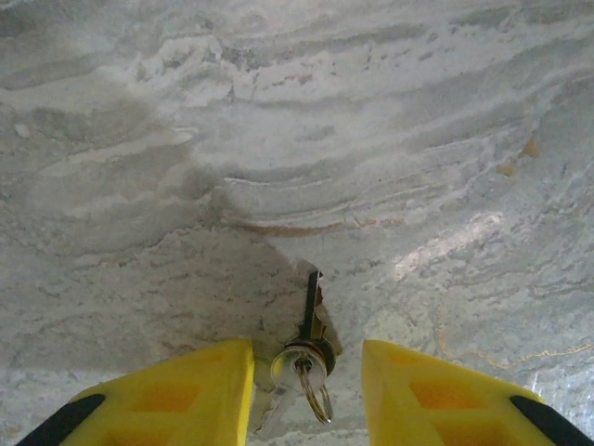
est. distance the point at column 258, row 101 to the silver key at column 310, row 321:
53 mm
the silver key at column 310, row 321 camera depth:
89 mm
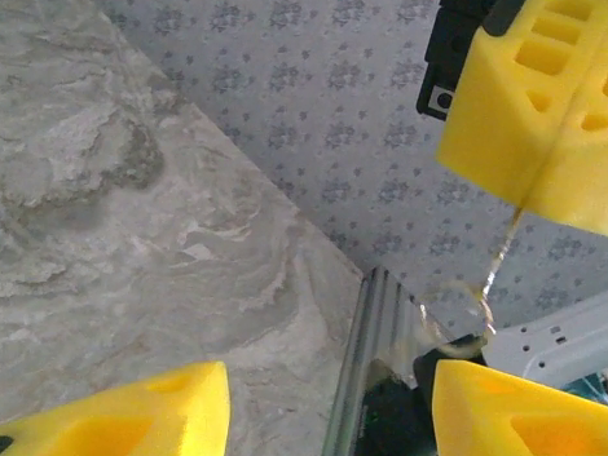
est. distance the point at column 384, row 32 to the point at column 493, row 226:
313 mm
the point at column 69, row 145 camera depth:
471 mm
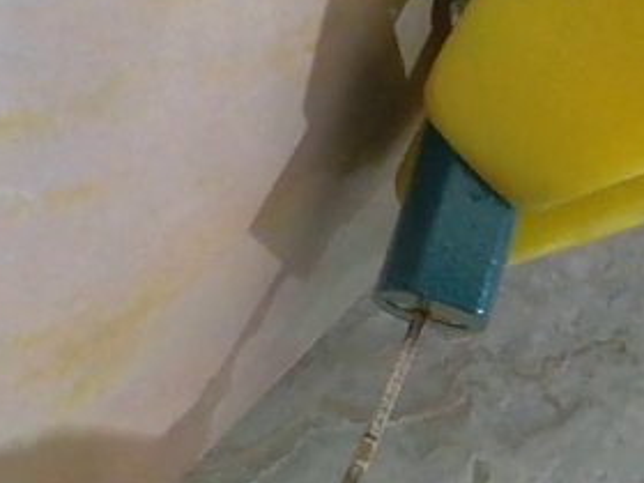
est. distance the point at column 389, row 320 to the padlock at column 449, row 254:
182 mm
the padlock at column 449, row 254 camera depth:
81 mm
